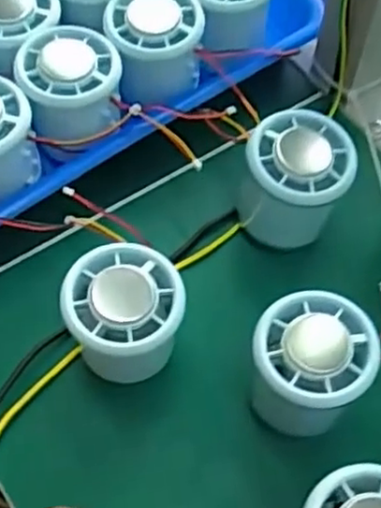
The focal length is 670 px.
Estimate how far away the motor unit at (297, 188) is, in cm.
37.0
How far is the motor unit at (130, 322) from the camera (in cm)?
33.4
